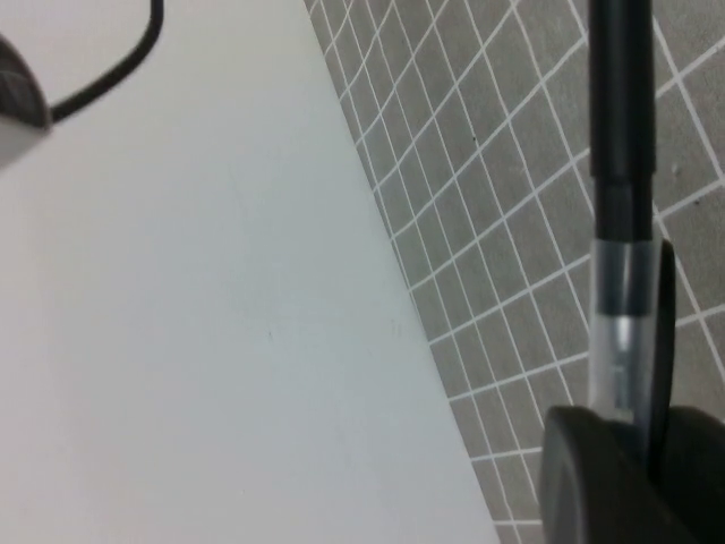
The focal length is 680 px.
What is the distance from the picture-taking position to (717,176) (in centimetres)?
36.1

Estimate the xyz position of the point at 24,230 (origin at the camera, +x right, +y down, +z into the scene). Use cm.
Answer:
(-27.5, -4.2, 56.8)

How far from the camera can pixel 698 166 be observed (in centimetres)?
37.1

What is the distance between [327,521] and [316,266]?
22.7 centimetres

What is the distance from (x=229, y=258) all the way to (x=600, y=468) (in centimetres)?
55.2

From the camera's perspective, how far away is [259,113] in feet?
2.290

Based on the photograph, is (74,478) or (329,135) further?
(329,135)

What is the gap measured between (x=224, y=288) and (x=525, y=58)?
310 millimetres

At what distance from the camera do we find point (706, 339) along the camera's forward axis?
15.17 inches

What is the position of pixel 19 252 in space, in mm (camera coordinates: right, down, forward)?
(-274, -24, 560)

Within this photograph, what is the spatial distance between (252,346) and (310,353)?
0.175ft

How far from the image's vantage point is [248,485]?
542mm

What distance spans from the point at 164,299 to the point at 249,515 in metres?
0.190

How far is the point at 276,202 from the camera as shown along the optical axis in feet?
2.166

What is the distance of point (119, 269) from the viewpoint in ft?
1.902

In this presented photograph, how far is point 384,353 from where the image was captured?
63.5 centimetres

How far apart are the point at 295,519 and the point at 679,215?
0.359 m

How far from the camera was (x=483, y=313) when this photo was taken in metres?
0.602

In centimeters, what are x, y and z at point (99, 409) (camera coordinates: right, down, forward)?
(-19.9, 9.9, 52.9)

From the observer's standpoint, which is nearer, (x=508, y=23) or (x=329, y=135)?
(x=508, y=23)
